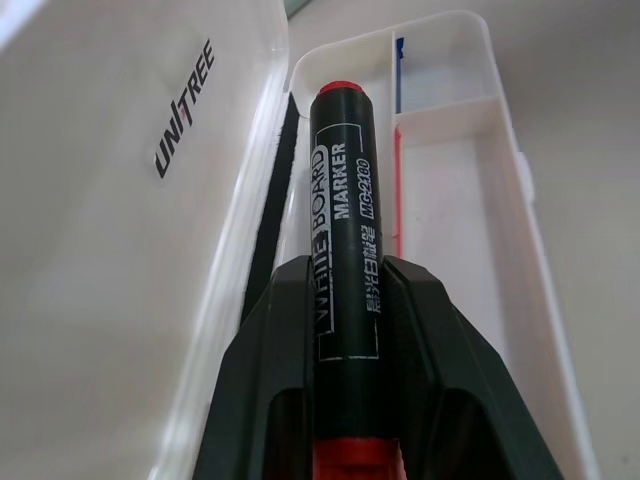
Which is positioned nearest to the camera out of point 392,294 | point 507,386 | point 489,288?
point 507,386

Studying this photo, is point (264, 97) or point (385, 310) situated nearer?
point (385, 310)

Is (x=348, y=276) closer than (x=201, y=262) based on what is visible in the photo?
Yes

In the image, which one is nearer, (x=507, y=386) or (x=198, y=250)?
(x=507, y=386)

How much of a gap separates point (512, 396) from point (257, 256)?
9.8 centimetres

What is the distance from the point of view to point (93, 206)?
0.289ft

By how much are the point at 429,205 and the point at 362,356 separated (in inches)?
2.99

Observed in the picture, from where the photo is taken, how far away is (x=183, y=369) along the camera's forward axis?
111mm

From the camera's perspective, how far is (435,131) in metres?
0.150

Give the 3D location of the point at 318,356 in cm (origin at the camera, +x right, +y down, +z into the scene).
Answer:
(0.0, 2.4, 8.1)

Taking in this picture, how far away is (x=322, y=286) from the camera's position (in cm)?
8.8

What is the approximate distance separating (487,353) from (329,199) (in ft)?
0.172

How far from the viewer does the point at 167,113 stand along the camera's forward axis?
11.0cm

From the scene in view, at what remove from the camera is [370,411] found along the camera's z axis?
7.5cm

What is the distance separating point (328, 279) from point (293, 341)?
0.027 m

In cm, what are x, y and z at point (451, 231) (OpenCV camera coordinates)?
(4.4, -0.3, 13.0)

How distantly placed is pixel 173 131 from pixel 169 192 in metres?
0.018

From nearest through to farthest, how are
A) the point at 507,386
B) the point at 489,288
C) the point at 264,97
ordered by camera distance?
the point at 507,386 → the point at 489,288 → the point at 264,97

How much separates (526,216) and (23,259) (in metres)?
0.125

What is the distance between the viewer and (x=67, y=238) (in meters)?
0.083

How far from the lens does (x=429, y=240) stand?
131 millimetres

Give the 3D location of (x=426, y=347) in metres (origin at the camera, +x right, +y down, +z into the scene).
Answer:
(0.017, 0.017, 0.063)

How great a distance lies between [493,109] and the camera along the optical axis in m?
0.142
